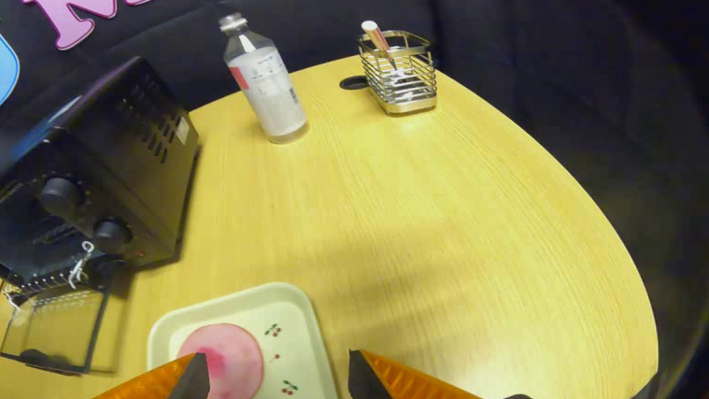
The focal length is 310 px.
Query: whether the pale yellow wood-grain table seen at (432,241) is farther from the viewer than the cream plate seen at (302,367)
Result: Yes.
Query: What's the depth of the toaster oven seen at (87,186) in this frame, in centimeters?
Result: 17.6
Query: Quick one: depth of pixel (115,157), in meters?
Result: 0.200
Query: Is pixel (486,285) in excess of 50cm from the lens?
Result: No.
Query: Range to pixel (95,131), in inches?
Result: 7.2
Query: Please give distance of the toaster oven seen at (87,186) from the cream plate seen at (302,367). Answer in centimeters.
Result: 23.6
